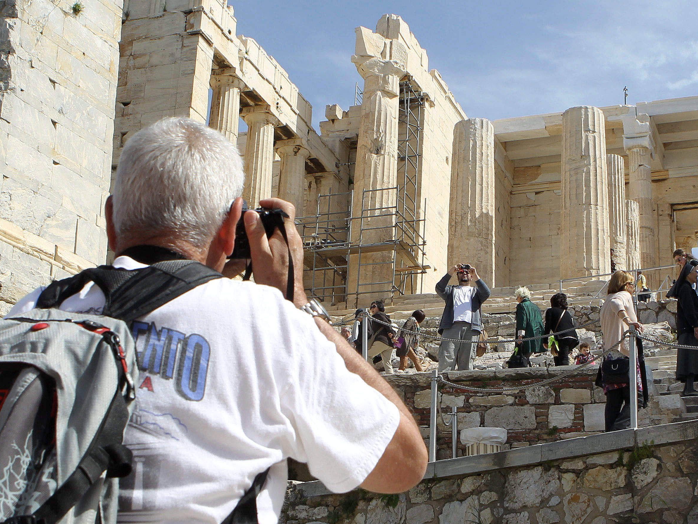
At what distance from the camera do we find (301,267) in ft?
6.73

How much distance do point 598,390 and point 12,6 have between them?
24.6 feet

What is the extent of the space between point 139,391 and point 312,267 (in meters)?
25.5

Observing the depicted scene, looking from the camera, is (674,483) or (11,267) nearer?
(674,483)

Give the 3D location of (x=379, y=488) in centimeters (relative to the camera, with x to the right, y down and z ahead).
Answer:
(6, 42, 205)

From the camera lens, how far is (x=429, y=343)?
43.5 feet

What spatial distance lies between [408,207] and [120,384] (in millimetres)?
24789

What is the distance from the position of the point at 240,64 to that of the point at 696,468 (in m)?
17.8

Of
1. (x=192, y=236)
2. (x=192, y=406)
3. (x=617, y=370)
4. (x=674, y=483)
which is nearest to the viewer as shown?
(x=192, y=406)

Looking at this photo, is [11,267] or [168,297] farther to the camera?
[11,267]

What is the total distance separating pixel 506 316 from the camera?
17515mm

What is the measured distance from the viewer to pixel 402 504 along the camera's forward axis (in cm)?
791

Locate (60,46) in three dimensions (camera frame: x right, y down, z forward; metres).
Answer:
(-3.25, -2.44, 12.88)

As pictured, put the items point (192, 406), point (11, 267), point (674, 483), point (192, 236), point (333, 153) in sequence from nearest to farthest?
point (192, 406) → point (192, 236) → point (674, 483) → point (11, 267) → point (333, 153)

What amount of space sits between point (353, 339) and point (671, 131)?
63.8 feet

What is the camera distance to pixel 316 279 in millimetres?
28026

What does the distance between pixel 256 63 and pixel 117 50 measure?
1118cm

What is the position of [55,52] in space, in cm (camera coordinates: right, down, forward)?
(-329, -236, 1279)

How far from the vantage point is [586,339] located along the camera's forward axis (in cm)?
1506

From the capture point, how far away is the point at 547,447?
760 cm

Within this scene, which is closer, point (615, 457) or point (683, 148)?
point (615, 457)

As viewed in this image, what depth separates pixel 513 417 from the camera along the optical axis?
32.9 ft

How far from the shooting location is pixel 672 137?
29.4 meters
